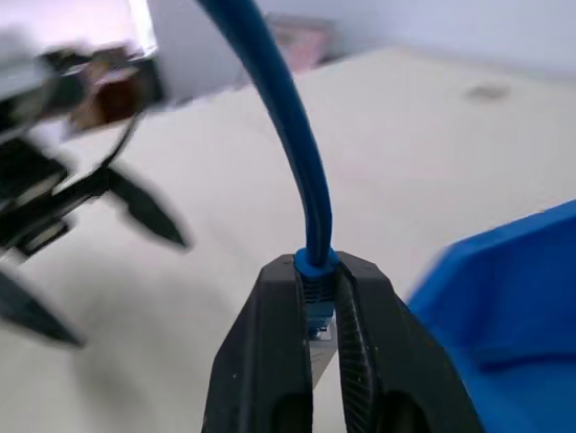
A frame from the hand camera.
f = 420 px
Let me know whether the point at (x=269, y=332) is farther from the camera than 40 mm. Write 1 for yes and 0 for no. 1
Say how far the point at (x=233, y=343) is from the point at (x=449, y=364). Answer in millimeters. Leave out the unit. 34
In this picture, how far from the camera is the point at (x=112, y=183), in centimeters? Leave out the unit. 23.5
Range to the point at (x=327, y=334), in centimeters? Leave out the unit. 10.3
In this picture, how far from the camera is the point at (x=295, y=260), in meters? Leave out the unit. 0.091
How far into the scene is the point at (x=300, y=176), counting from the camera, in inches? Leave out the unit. 2.9
